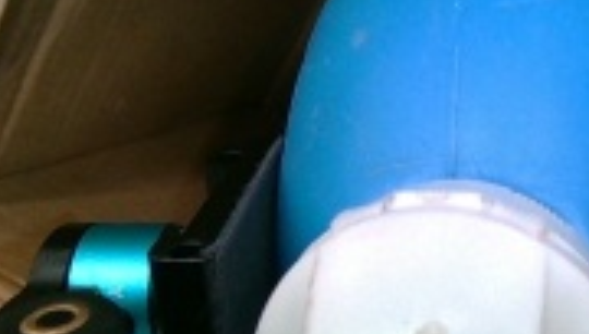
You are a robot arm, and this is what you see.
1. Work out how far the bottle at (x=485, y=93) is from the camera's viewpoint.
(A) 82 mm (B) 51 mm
A
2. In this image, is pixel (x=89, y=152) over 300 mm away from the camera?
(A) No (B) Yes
A
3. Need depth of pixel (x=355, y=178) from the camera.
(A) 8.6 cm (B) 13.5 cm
A
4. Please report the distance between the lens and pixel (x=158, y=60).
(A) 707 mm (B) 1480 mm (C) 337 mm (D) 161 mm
D
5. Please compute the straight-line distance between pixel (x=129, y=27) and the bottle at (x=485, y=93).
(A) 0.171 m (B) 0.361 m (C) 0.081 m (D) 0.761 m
C
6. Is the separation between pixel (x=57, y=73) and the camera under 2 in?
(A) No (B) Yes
A
